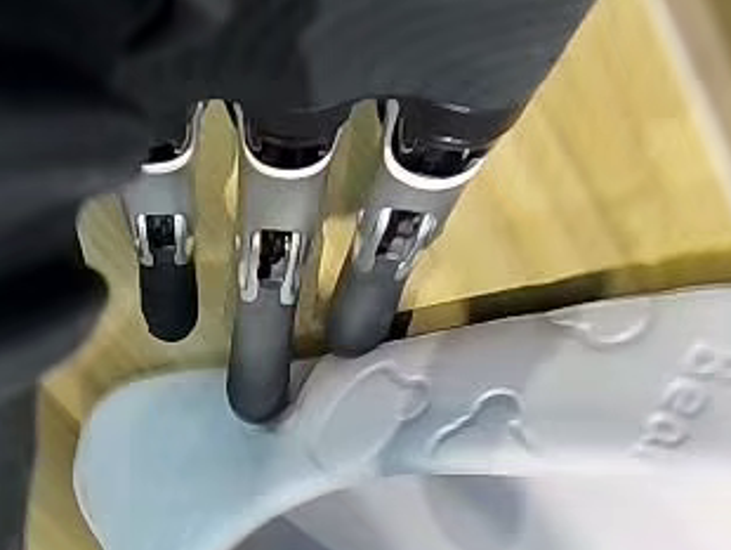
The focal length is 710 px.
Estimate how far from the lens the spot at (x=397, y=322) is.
15.5cm.

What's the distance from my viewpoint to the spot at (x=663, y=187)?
13.4cm.

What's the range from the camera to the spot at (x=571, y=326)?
13.2cm.

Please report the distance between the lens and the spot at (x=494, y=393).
13.0cm.

